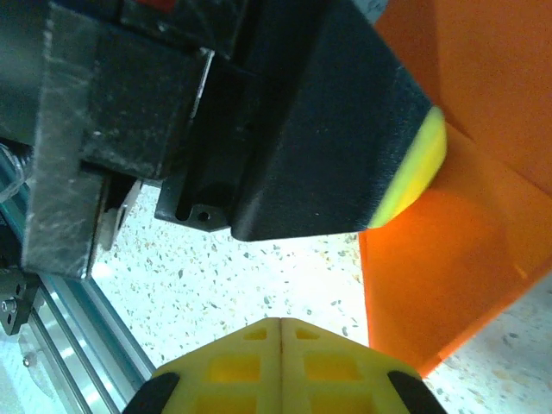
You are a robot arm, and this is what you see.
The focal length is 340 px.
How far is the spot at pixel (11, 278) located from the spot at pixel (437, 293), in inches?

13 in

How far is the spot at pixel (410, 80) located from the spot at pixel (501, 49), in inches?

2 in

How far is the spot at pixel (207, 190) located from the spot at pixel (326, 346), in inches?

2 in

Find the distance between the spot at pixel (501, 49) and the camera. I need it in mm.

105 mm

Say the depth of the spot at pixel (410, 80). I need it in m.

0.08 m

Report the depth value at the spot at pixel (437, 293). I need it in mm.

116 mm

